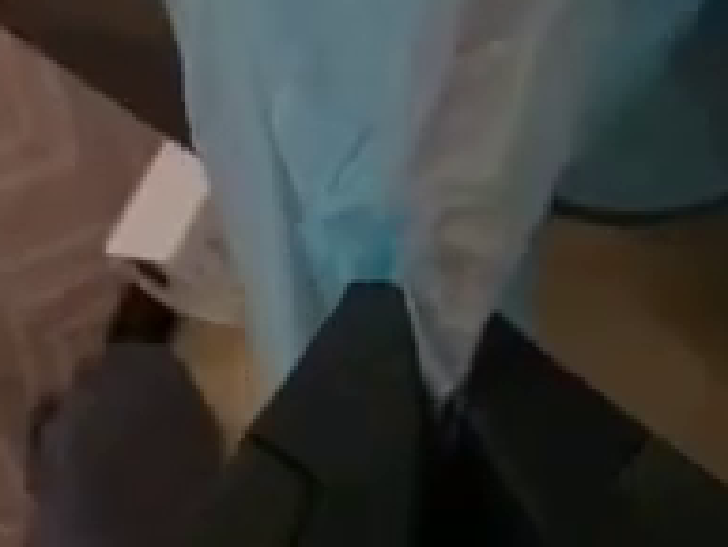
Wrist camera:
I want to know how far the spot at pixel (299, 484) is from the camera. 7.0cm
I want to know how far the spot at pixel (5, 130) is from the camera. 121.5cm
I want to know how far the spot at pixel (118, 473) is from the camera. 44.6cm
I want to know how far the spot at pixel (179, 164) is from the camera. 51.9cm
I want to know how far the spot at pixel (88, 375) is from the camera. 46.7cm
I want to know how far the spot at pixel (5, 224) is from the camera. 119.9cm
